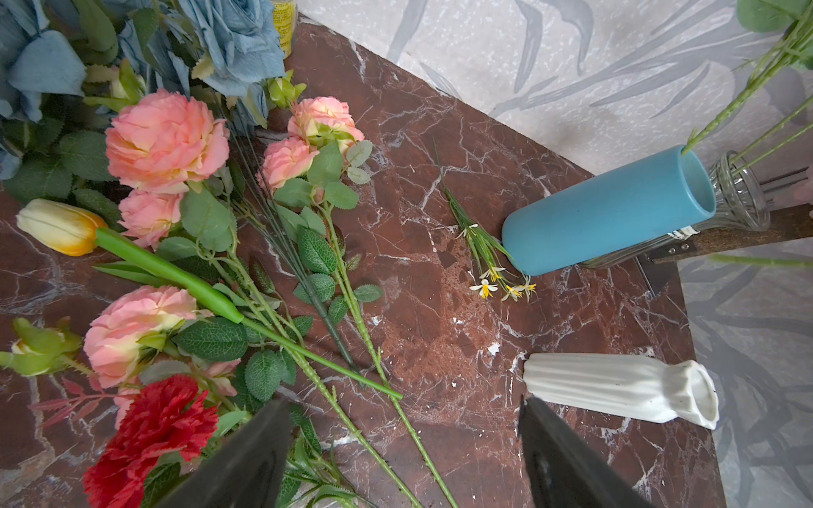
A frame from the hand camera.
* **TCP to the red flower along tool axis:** 3.8 centimetres
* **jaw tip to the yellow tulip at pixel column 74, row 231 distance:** 27.0 centimetres
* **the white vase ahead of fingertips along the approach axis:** 13.6 centimetres
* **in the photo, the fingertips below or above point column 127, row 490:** Above
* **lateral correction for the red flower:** Left
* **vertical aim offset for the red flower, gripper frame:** Down: 6.5 centimetres
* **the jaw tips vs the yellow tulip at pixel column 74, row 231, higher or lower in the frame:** Lower
